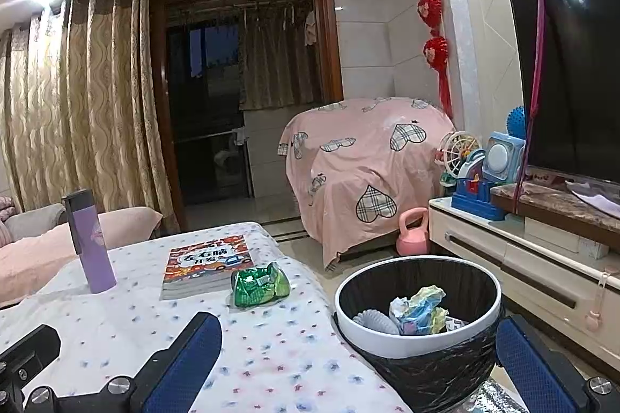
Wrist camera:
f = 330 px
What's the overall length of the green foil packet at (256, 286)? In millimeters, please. Approximately 79 millimeters.
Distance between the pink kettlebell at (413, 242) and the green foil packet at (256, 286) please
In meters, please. approx 1.274 meters
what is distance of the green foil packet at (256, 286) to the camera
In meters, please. Depth: 0.438 meters.
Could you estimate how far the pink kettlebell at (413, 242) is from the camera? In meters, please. Looks like 1.639 meters.
